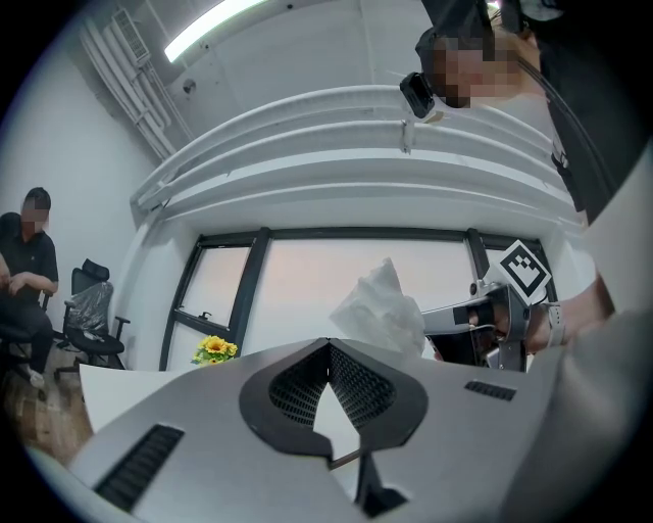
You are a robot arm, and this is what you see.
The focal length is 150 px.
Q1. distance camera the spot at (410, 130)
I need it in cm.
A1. Looks like 60.9 cm.

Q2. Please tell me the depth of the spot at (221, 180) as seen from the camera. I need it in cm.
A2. Approximately 110.0 cm.

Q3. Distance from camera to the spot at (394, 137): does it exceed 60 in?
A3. No.

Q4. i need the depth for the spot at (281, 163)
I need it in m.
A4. The spot at (281, 163) sits about 0.959 m away.

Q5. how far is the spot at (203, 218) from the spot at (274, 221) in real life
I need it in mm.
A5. About 781 mm apart.

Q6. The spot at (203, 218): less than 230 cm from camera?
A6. Yes.

